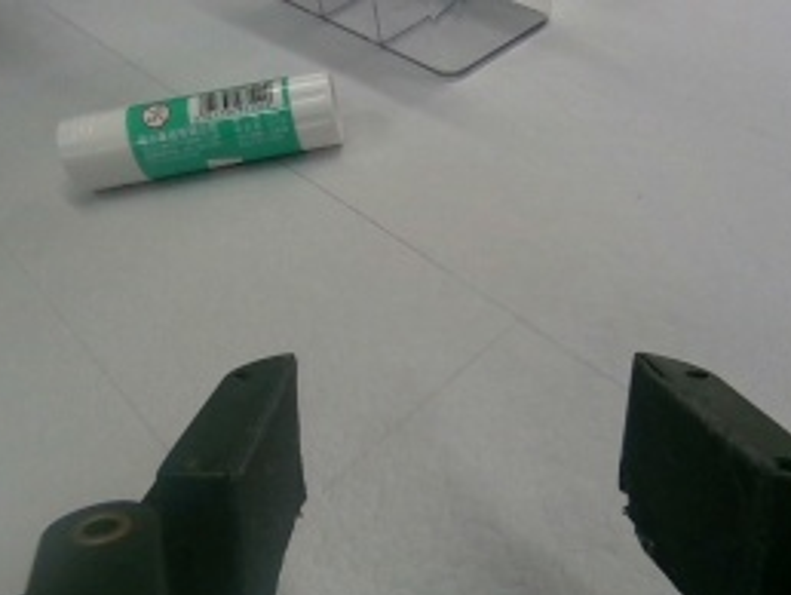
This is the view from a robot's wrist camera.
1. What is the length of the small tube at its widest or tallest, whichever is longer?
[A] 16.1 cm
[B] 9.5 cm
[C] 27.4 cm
B
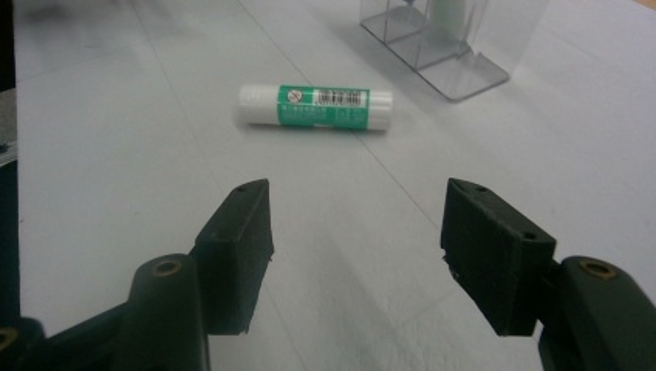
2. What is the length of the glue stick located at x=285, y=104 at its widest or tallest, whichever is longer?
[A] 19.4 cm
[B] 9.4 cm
B
